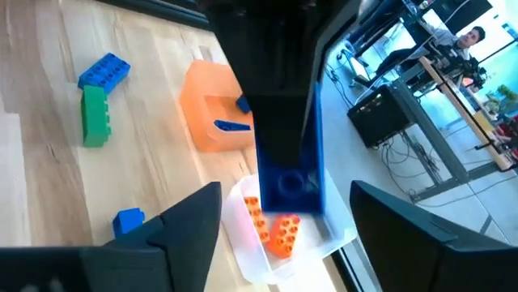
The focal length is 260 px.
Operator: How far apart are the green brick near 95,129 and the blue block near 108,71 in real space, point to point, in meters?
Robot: Approximately 0.098 meters.
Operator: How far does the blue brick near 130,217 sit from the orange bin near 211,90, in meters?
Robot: Approximately 0.254 meters.
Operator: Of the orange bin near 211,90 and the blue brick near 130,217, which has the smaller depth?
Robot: The blue brick.
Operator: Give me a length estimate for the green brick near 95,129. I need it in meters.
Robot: Approximately 0.070 meters.
